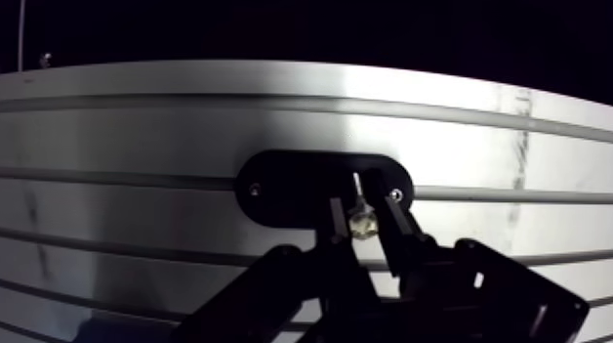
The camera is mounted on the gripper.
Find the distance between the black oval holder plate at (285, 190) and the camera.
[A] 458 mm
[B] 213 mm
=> [B]
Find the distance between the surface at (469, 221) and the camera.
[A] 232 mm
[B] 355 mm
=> [A]
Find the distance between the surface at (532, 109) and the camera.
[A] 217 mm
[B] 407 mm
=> [A]
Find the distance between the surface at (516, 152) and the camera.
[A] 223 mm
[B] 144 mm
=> [A]
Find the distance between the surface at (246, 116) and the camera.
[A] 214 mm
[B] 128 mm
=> [A]
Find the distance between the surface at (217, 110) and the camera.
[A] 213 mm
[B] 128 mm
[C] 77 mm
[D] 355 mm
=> [A]
